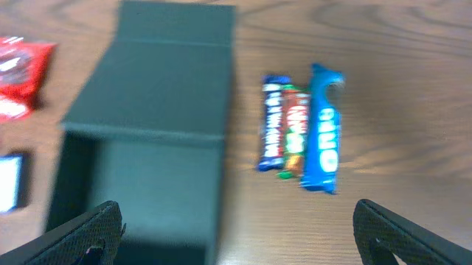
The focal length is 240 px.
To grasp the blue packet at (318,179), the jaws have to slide right.
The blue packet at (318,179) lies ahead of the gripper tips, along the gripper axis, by 20 centimeters.
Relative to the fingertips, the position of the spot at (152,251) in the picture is lower.
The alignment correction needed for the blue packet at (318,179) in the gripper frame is 11 centimeters to the right and 12 centimeters down.
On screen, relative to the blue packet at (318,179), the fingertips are lower.
